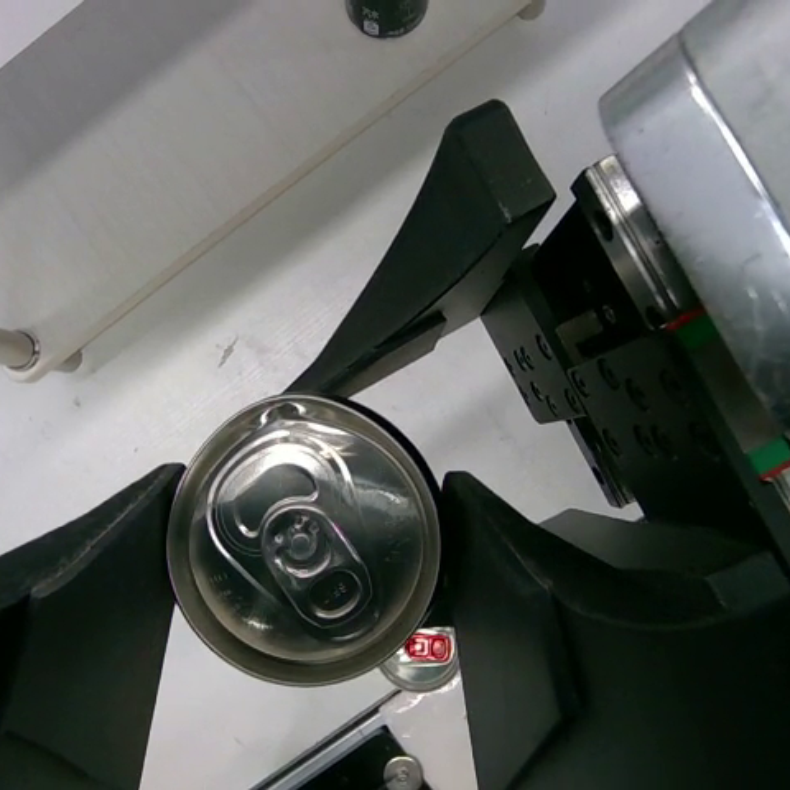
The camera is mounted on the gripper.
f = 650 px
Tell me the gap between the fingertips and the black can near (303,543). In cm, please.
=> 2.8
